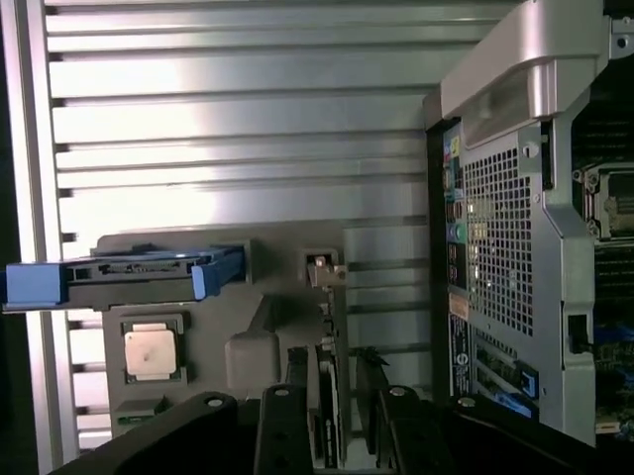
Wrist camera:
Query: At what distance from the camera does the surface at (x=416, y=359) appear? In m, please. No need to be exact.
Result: approx. 0.36 m
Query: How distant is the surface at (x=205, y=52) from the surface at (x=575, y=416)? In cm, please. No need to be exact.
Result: approx. 37 cm
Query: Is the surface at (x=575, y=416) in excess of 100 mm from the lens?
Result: yes
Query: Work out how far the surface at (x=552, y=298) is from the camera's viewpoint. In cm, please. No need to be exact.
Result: approx. 20 cm
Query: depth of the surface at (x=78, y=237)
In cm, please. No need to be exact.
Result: approx. 35 cm
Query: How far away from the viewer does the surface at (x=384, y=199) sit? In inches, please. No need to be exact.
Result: approx. 14 in
